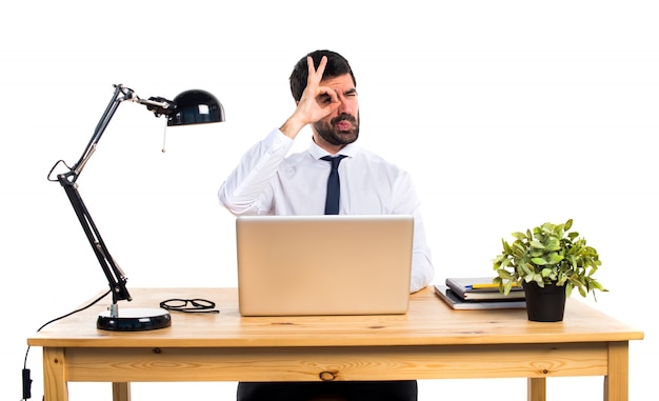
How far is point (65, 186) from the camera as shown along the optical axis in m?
2.35

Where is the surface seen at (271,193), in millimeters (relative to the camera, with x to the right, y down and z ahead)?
(-243, -31, 3480)

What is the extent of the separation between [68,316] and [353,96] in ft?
4.81

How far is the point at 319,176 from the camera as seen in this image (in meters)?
3.49

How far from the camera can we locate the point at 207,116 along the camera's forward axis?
2.50 metres

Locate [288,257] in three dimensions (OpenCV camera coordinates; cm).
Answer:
(-12, 16, 239)

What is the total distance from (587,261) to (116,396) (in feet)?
5.87

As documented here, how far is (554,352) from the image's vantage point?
7.54ft

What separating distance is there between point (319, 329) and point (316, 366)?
0.33ft

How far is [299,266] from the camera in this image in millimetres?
2408

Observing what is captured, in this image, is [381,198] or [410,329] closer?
[410,329]

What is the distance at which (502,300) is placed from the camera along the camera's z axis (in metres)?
2.64

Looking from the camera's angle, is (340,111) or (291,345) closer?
(291,345)

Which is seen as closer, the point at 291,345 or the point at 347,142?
the point at 291,345

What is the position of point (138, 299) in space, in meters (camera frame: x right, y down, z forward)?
(-0.63, 0.33, 2.78)

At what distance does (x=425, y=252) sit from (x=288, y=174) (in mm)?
731

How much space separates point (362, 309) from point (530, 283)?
0.49 metres

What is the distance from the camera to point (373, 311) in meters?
2.48

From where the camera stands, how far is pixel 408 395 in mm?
2895

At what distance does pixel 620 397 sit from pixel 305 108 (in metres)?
1.33

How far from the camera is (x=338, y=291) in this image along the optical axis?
245cm
